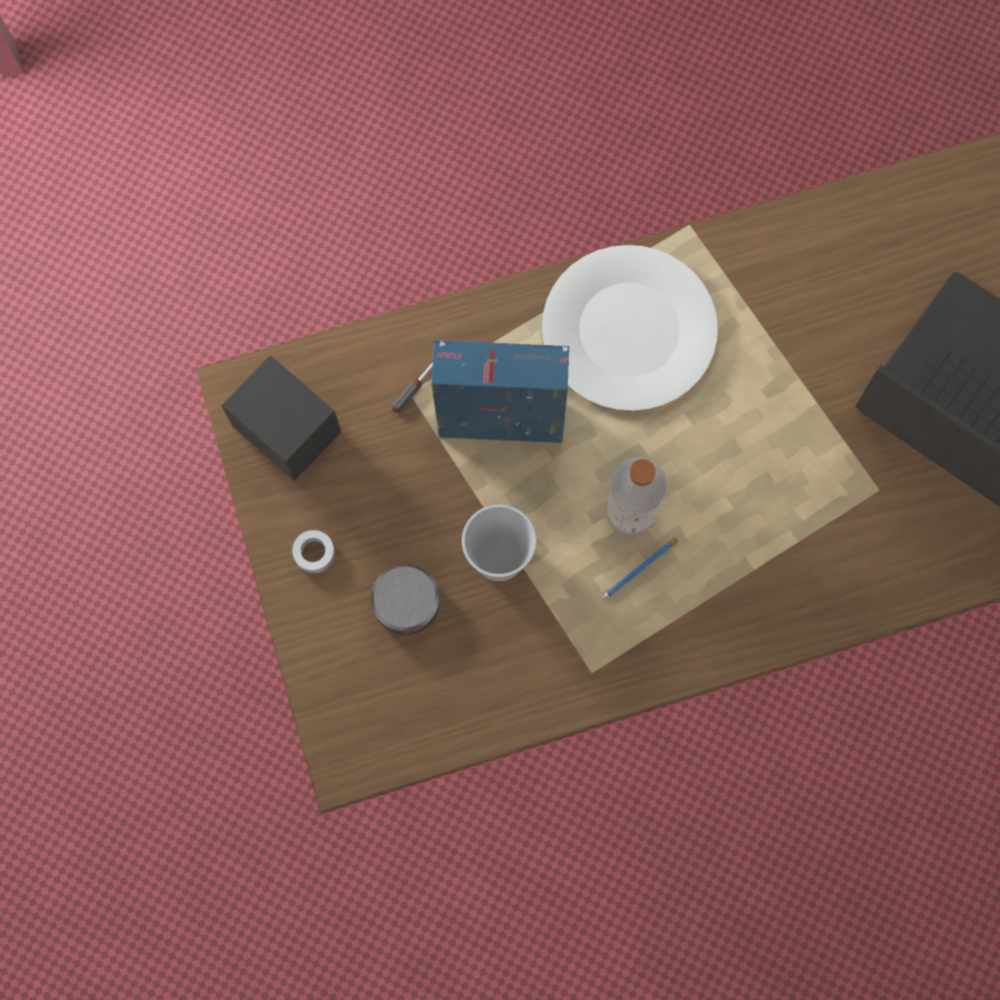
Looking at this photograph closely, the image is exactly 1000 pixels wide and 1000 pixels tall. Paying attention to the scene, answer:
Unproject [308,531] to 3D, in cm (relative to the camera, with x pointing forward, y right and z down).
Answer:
(214.7, -24.2, 4.0)

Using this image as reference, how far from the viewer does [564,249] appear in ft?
9.820

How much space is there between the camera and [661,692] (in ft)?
6.926

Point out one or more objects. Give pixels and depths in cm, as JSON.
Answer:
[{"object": "bottle", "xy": [636, 495], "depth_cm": 202.3}, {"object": "can", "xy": [405, 599], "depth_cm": 210.7}]

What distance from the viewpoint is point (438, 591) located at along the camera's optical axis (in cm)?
211.5

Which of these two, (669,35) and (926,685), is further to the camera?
(669,35)

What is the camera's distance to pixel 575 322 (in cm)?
222.9

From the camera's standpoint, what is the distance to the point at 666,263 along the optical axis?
7.356ft

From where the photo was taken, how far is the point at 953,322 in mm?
2220

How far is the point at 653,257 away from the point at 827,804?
3.309ft

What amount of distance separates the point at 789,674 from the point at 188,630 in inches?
39.26

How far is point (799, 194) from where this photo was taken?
2.281 meters

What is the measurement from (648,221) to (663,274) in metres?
0.791

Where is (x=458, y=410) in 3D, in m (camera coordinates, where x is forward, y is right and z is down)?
(2.081, -0.051, -0.110)

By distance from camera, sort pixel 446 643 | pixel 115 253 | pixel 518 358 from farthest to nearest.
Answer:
pixel 115 253 → pixel 446 643 → pixel 518 358

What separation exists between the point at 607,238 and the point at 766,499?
3.139ft

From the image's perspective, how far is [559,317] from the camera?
2225mm

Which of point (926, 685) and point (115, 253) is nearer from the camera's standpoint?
point (926, 685)
